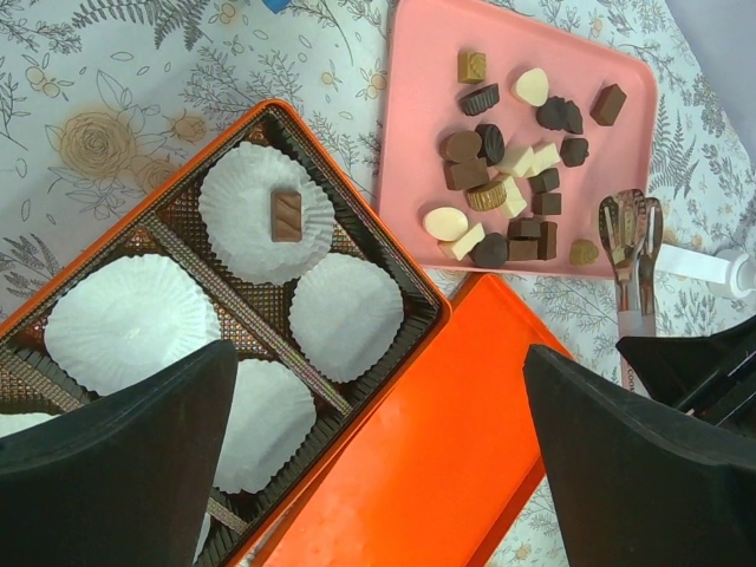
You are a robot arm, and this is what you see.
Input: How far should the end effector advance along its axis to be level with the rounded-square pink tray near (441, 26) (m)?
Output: 0.346
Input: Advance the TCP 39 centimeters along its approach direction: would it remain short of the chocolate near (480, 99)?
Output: No.
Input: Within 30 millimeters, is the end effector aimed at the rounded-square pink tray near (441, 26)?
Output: No.
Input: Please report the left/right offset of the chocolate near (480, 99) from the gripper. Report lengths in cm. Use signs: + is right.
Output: +7.5
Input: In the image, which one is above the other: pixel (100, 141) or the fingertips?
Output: Pixel (100, 141).
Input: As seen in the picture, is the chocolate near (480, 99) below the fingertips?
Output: No.
